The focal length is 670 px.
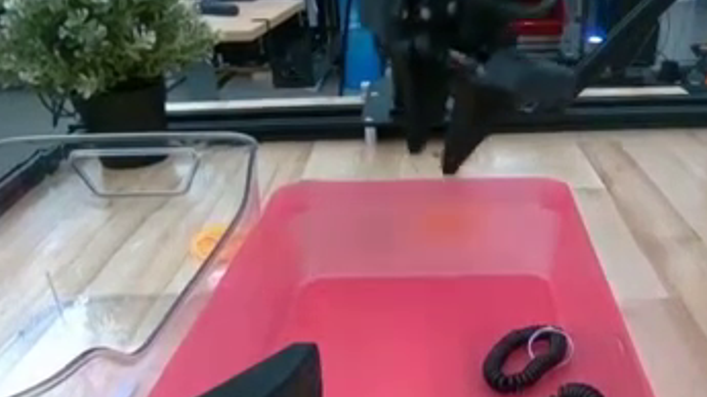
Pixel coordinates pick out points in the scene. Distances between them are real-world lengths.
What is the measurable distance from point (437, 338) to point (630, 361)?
0.529 ft

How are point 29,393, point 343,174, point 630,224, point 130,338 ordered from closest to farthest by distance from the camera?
point 29,393 < point 130,338 < point 630,224 < point 343,174

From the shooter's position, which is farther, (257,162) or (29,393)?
(257,162)

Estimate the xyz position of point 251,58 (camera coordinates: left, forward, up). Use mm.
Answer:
(425, 3055, 599)

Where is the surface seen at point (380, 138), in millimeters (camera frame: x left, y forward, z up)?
(-32, 755, 66)

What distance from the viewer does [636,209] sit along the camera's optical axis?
532mm

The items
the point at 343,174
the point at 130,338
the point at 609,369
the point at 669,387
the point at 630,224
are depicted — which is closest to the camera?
the point at 609,369

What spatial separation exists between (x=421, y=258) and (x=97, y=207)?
1.085ft

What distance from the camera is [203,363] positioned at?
31.3cm

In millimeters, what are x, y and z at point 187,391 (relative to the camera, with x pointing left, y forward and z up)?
(70, 293, -84)

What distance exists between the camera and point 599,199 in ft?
1.83

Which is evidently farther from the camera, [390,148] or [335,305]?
[390,148]

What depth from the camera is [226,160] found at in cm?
73.4

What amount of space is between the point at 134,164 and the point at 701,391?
1.972ft

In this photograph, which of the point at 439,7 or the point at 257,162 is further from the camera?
the point at 257,162

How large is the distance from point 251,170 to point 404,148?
171mm

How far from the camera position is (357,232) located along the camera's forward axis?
45.1cm

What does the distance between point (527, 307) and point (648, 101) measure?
0.46 m

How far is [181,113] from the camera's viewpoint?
828 mm

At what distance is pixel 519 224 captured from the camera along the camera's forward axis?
43.2 cm

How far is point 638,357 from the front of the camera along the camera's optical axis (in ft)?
0.76

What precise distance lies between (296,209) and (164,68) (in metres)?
0.31

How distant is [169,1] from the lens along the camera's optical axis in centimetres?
67.5
